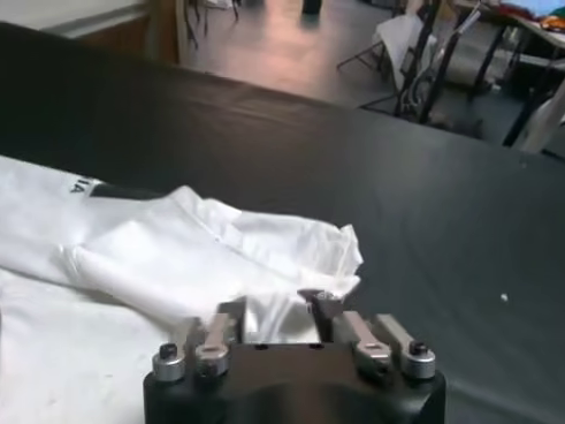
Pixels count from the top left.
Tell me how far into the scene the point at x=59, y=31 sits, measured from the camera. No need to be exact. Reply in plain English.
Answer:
In camera coordinates, the point at x=59, y=31 has a depth of 81 centimeters.
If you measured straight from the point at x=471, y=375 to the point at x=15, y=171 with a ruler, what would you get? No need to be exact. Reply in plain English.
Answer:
The distance separating the point at x=471, y=375 and the point at x=15, y=171 is roughly 44 centimeters.
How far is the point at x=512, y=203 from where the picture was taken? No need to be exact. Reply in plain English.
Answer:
The point at x=512, y=203 sits 46 centimeters from the camera.
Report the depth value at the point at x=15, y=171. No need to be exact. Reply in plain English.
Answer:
The range from the camera to the point at x=15, y=171 is 36 centimeters.
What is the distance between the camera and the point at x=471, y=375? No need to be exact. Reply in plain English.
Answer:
The range from the camera to the point at x=471, y=375 is 28 centimeters.
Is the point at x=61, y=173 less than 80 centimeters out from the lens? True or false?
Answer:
true
